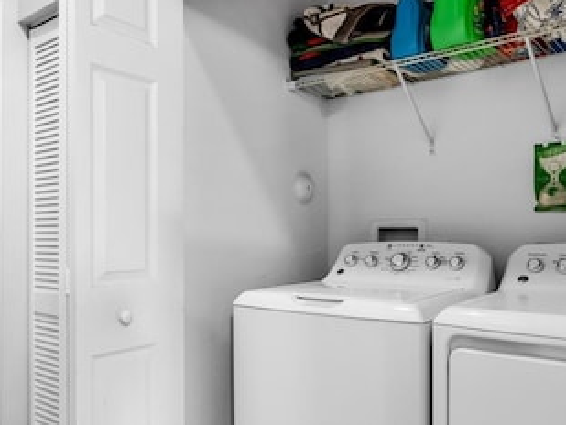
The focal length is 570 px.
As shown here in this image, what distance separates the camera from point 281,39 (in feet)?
7.76

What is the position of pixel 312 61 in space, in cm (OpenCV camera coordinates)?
(12, -59, 230)

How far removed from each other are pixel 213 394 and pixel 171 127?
947 millimetres

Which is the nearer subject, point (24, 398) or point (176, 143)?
point (176, 143)

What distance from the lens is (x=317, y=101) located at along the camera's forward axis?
252 centimetres

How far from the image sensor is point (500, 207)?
208cm

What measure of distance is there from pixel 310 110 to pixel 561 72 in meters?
0.98

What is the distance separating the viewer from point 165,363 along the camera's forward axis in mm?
1720

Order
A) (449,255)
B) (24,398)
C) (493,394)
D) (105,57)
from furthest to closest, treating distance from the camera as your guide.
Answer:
1. (24,398)
2. (449,255)
3. (105,57)
4. (493,394)

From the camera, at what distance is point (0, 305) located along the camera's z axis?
7.66ft

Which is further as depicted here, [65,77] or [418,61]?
[418,61]

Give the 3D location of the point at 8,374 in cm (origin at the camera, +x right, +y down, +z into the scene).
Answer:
(-114, 68, 234)

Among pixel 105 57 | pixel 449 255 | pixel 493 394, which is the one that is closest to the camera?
pixel 493 394

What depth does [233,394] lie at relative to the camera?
203cm

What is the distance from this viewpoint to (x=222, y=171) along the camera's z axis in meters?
2.08

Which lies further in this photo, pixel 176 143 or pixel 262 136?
pixel 262 136

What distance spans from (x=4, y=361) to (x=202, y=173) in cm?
120

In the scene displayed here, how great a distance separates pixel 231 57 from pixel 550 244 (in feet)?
4.22

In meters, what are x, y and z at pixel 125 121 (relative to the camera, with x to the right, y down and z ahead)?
(-0.44, -0.25, 1.63)

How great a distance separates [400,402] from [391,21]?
137cm

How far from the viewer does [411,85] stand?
230cm

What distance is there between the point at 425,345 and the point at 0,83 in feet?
6.49

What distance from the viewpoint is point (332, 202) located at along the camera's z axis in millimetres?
2555
